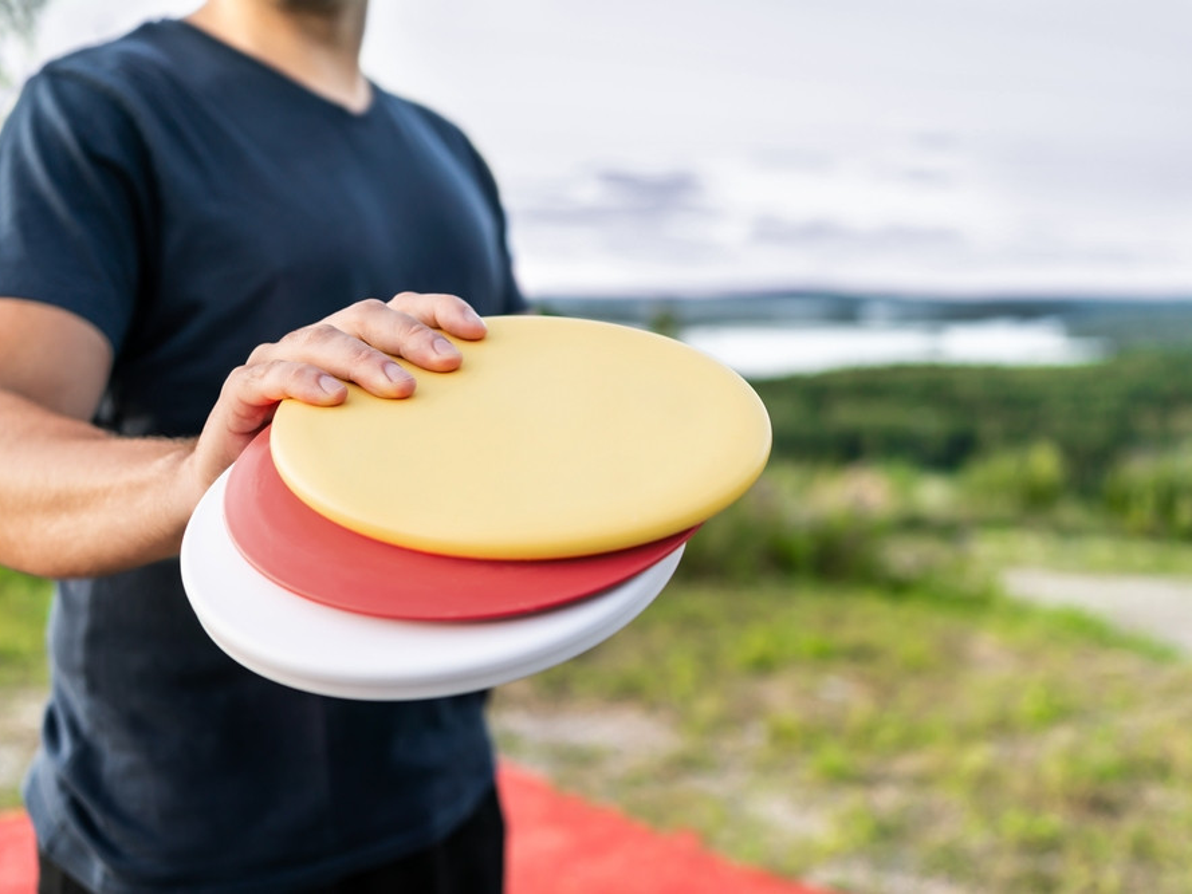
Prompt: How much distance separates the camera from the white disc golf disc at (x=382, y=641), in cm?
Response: Close to 59.7 cm.

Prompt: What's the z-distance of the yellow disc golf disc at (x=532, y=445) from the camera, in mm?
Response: Maybe 676 mm.

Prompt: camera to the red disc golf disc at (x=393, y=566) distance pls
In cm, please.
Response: Somewhere near 62.4 cm.

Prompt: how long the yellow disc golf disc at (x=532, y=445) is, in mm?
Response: I'd guess 224 mm.

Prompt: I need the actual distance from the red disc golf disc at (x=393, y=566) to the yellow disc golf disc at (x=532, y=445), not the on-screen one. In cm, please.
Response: They're about 9.4 cm apart.

